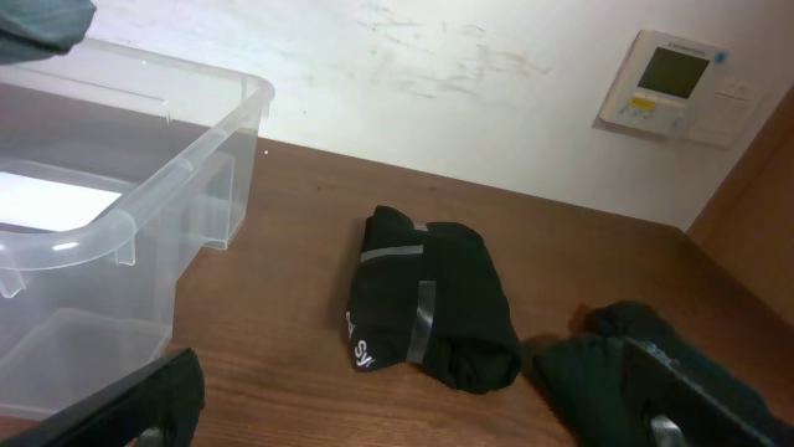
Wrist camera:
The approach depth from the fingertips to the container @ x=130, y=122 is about 0.323m.
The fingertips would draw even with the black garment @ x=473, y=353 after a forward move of 0.150m.
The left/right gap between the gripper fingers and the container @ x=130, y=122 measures 0.260m left.
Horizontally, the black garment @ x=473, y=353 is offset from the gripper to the right.
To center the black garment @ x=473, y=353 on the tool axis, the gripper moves 0.056m right and 0.132m down.
